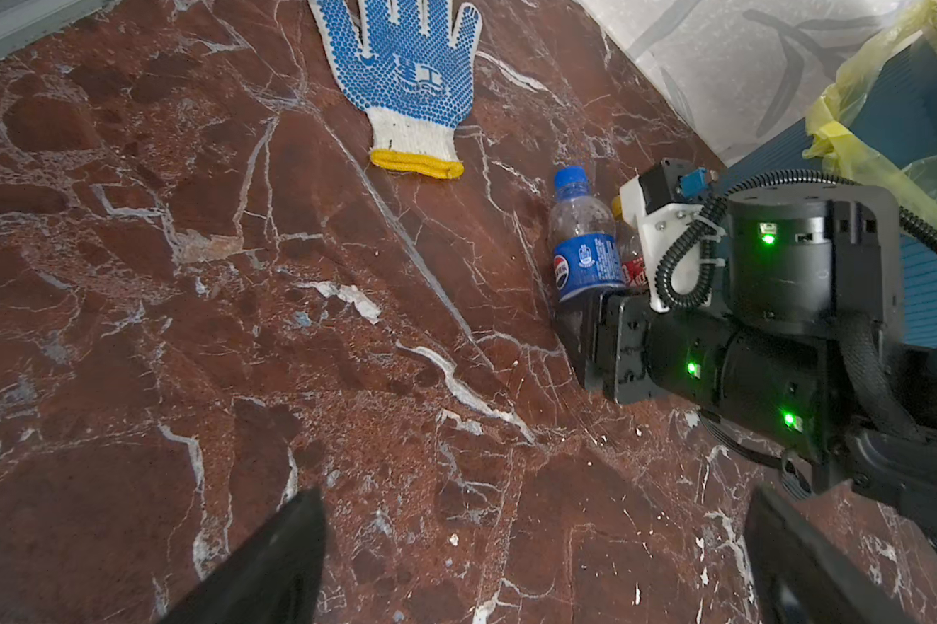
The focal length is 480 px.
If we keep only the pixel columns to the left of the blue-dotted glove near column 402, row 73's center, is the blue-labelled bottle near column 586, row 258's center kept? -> no
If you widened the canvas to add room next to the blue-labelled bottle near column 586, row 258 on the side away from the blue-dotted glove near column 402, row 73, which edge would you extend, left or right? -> right
